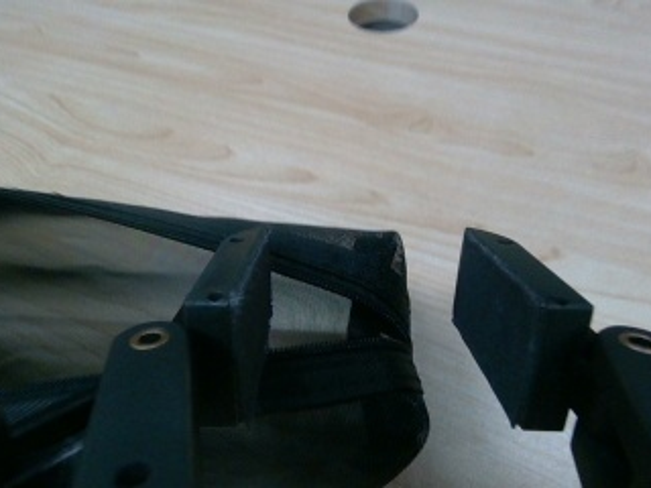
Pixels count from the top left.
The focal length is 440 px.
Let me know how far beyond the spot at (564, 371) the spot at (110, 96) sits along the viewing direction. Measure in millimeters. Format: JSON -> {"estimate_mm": 202}
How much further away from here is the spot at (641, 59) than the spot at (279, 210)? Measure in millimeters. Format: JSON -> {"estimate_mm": 54}
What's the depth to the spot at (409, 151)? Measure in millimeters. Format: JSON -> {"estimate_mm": 232}
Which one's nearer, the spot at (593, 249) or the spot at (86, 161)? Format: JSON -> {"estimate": "spot at (593, 249)"}
